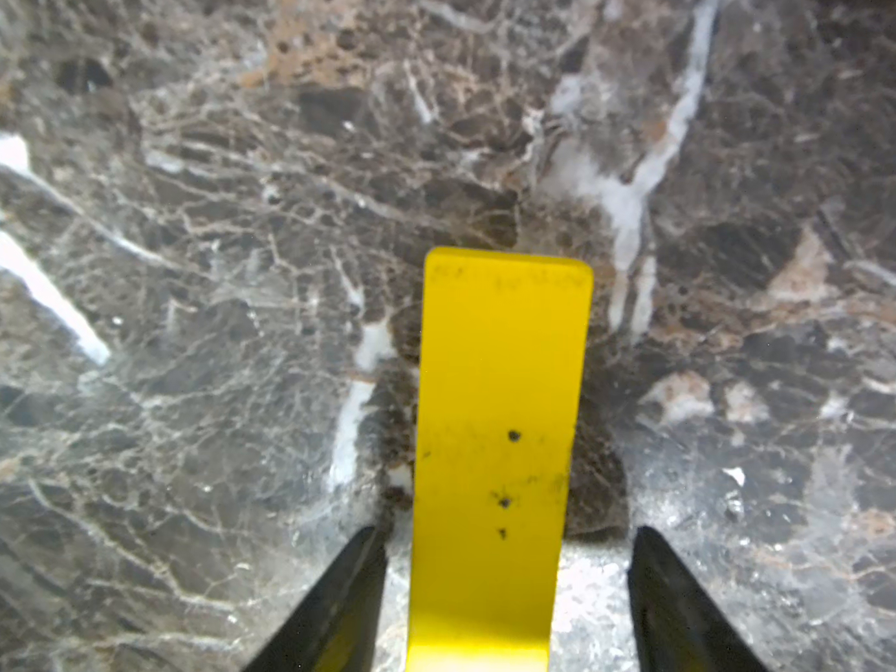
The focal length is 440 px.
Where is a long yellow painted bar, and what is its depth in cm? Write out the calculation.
Position in the image: (507, 306)
Opposite edges: (416, 459), (568, 467)
Size in the image = √((568 - 416)² + (467 - 459)²) = 152 px
Actual size ≈ 2.9 cm
Distance from the camera = focal length × actual size / size in the image = 440 × 2.9 / 152 = 8.4 cm
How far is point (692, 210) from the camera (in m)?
0.089
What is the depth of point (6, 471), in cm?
9.9
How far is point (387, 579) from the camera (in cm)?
10.4
